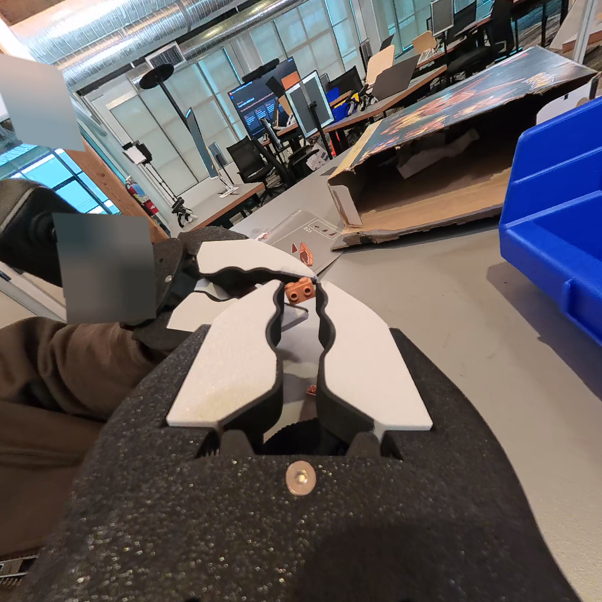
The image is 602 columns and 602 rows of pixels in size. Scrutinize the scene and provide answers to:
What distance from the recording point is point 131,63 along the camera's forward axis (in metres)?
4.416

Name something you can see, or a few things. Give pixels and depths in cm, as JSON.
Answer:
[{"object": "building booklet", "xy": [303, 240], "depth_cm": 38.7}, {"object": "torn cardboard box", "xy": [425, 193], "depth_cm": 35.8}, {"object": "small orange brick", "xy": [299, 291], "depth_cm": 14.1}, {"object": "grey table", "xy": [425, 325], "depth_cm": 20.3}, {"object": "blue bin", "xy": [556, 220], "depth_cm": 16.2}]

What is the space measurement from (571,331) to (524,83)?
0.286 m

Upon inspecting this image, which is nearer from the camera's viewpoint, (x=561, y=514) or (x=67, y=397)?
(x=561, y=514)

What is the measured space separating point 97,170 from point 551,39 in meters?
5.791

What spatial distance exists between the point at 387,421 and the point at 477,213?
0.254m

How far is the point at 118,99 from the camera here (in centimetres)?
489.2

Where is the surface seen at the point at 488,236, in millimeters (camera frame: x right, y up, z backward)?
(179, 61, -243)

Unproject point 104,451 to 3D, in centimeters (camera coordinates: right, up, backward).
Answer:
(-4.4, -3.4, -5.7)

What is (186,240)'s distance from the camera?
0.197 m

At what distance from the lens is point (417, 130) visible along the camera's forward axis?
324mm

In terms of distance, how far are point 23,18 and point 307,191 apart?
16.319 ft

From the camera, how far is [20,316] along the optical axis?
2.366 metres

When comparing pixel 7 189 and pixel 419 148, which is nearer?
pixel 7 189

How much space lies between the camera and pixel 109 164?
166.81 inches

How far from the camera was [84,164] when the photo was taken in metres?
2.279

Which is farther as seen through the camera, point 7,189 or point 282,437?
point 282,437

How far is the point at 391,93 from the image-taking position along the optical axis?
2.152 m
